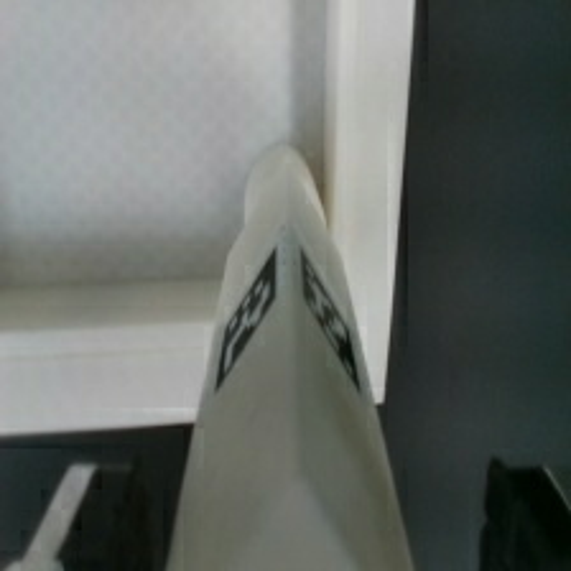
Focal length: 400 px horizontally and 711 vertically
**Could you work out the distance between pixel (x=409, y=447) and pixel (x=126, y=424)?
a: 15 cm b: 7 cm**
a

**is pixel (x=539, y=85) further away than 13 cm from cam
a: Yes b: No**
a

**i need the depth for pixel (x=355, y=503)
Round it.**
6 cm

